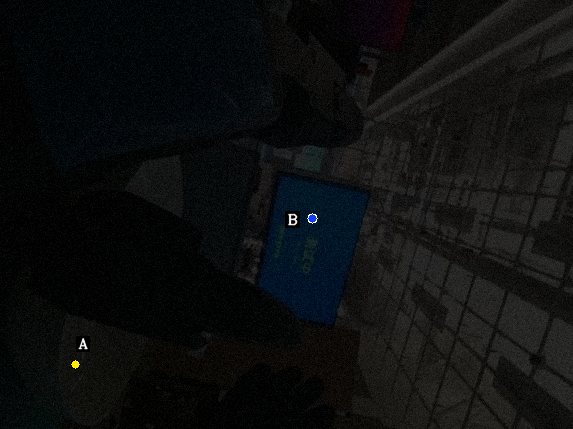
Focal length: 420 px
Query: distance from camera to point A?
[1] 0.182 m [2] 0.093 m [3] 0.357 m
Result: [3]
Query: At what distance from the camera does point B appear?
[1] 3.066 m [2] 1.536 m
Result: [2]
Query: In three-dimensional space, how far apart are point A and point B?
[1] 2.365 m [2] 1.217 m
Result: [2]
